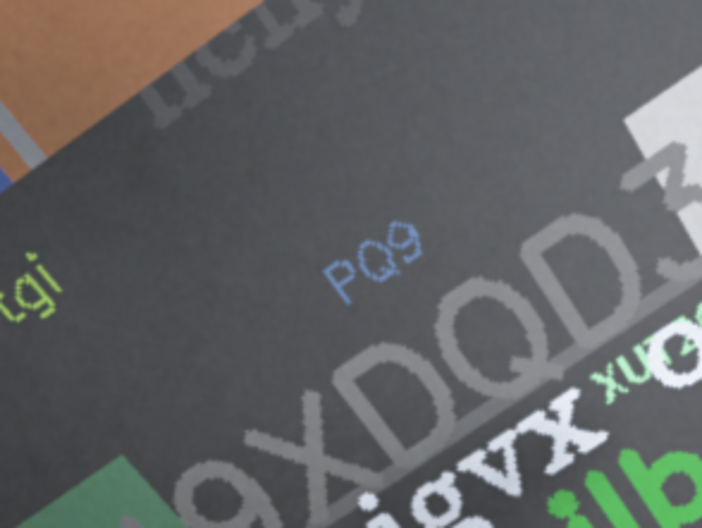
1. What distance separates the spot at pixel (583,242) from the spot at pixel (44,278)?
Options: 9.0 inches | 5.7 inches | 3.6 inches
3.6 inches
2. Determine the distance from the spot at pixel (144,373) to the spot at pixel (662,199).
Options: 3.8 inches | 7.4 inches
3.8 inches
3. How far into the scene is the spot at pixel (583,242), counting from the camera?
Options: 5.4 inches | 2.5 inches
5.4 inches
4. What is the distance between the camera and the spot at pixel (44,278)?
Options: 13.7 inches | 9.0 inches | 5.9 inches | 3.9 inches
5.9 inches
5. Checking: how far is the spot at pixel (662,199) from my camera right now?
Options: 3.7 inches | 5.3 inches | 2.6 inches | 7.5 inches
5.3 inches
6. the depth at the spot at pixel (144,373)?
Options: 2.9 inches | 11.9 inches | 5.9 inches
5.9 inches
